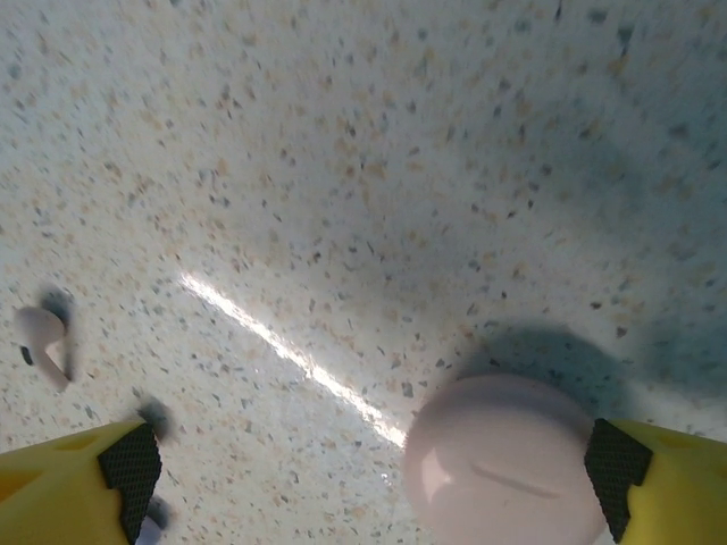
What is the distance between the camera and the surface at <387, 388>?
about 12.6 cm

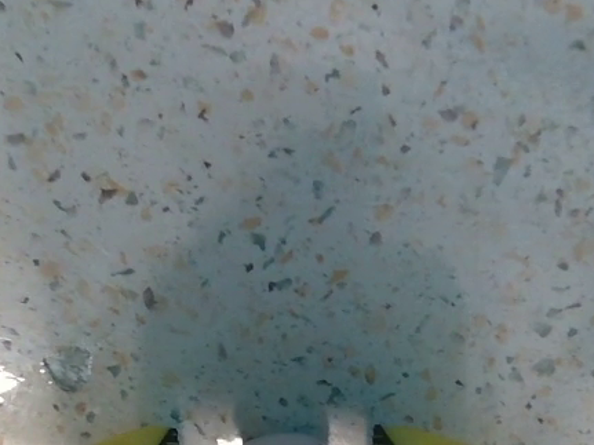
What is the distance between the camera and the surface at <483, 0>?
about 8.4 cm

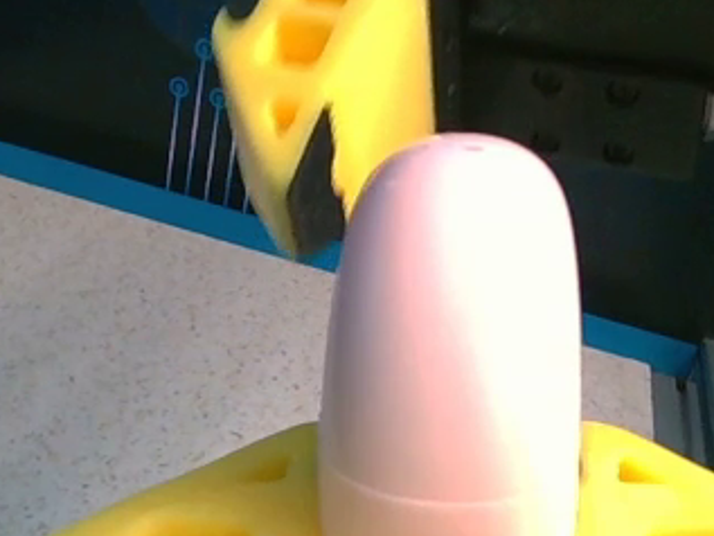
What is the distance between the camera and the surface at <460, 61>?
about 17.8 cm

